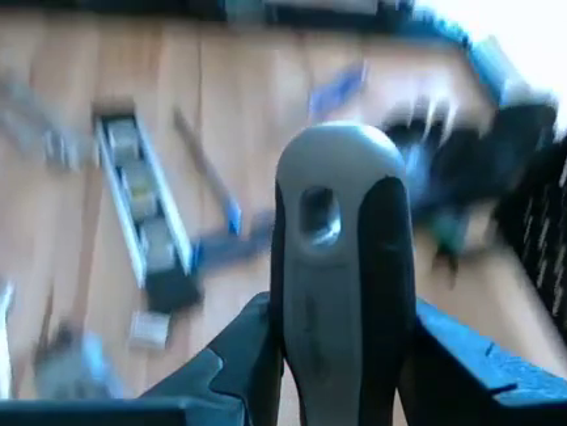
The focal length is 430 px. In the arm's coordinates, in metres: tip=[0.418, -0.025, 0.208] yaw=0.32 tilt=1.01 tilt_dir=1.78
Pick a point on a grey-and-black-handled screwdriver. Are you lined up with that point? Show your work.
Grey-and-black-handled screwdriver: pixel (345, 224)
Going straight down, the gripper lands at: (340, 309)
Gap right in the picture ≈ -0.008 m
Gap up in the picture ≈ -0.002 m
Picture right, in the arm's axes = (cos(yaw), sin(yaw)) = (cos(0.32), sin(0.32)) = (0.949, 0.315)
Picture up, in the arm's axes = (-sin(yaw), cos(yaw)) = (-0.315, 0.949)
Move = gap right × picture right + gap up × picture up = -0.008 × (0.949, 0.315) + (-0.002) × (-0.315, 0.949) = (-0.007, -0.004) m
New position = tip + move = (0.418, -0.025) + (-0.007, -0.004) = (0.411, -0.029) m
Distance to move = √((-0.007)² + (-0.004)²) = 0.008 m
Lined up (within 0.02 m)? 0.008 < 0.02, so yes
